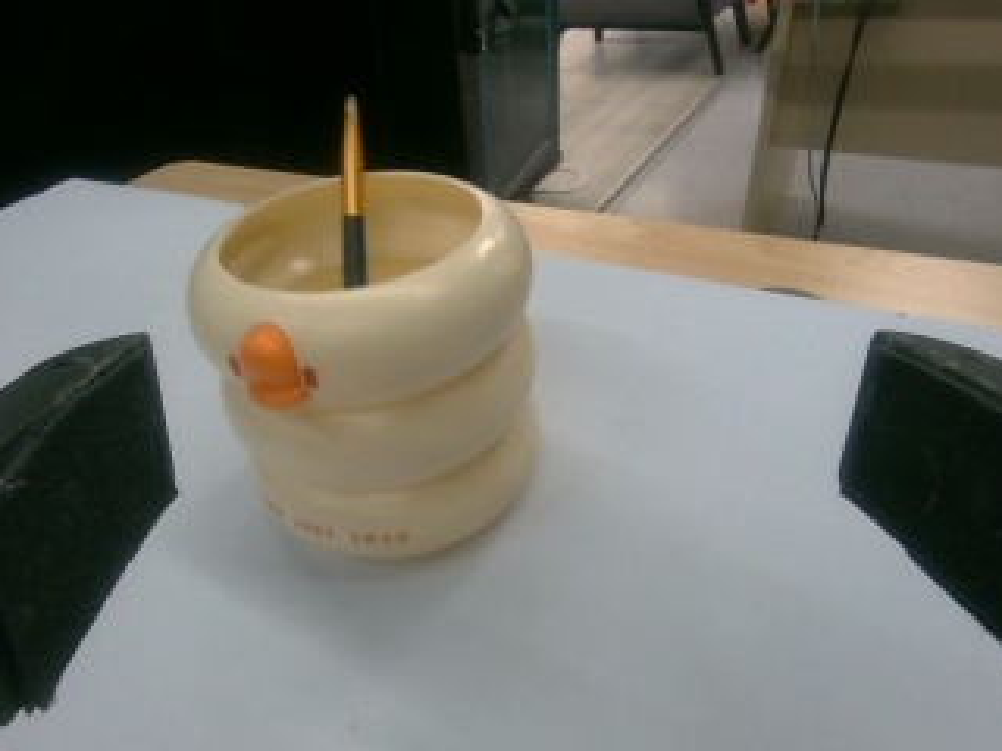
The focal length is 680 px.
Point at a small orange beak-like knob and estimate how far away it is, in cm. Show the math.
Location: (280, 383)
Opposite edges: (247, 336), (296, 404)
Span in the image = √((296 - 247)² + (404 - 336)²) = 84 px
Real span ≈ 2.1 cm
Depth = focal length · real span / span in the image = 680 · 2.1 / 84 = 17.0 cm
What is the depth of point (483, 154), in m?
1.655
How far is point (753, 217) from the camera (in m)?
1.521
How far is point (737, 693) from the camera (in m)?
0.179
